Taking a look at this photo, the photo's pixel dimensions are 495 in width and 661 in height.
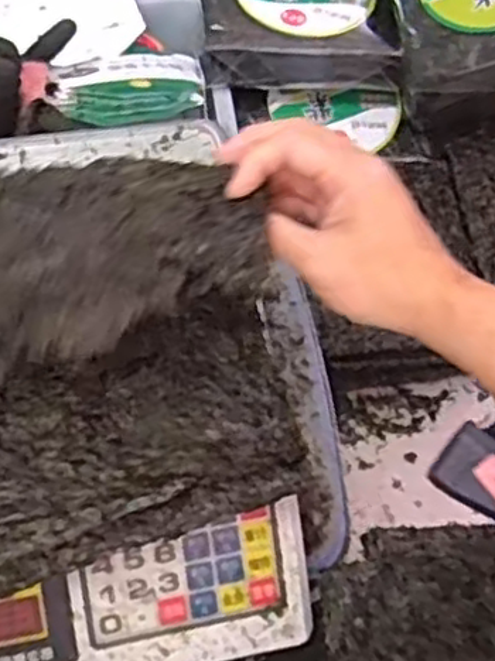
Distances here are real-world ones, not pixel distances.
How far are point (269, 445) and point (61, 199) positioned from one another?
152 mm

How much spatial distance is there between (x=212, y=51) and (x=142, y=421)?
1.587 ft

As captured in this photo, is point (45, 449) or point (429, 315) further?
point (45, 449)

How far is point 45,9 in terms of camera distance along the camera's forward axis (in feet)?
2.82

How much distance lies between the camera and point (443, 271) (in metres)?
0.38

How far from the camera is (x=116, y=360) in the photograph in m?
0.44

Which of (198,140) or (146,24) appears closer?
(198,140)

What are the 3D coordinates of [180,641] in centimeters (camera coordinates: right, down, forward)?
(-3.7, 17.3, 51.1)

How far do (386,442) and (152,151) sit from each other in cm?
36.5

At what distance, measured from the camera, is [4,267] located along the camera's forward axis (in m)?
0.35

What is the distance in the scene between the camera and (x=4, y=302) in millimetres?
339

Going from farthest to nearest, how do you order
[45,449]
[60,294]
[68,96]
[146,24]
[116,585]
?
1. [146,24]
2. [68,96]
3. [116,585]
4. [45,449]
5. [60,294]

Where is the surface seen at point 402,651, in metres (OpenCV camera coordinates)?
(0.086, 0.174, 0.491)

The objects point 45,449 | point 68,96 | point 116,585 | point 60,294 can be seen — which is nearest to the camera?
point 60,294

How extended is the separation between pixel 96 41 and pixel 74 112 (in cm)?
15.5

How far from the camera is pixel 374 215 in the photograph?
15.08 inches

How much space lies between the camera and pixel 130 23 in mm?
855

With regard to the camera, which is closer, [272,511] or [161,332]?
[161,332]

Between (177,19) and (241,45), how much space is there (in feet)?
0.45

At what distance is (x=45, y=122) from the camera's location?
710 mm

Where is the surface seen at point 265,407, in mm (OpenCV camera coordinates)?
(9, 37, 429)

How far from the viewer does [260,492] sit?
17.51 inches

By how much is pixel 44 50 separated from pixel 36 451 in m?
0.46
